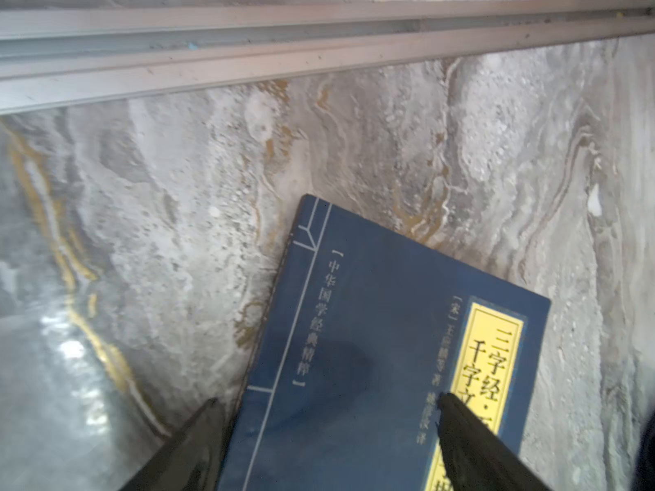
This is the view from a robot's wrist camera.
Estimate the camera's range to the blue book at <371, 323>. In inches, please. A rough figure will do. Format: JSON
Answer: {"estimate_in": 4}
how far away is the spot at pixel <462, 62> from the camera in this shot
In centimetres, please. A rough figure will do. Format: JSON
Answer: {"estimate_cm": 14}
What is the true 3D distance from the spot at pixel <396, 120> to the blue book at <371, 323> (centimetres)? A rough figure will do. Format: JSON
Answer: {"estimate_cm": 9}
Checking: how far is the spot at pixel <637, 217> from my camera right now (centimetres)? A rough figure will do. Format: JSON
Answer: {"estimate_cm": 22}
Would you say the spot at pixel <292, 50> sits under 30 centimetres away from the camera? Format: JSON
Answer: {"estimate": true}
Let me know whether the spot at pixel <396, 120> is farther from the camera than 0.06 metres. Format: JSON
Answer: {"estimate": true}
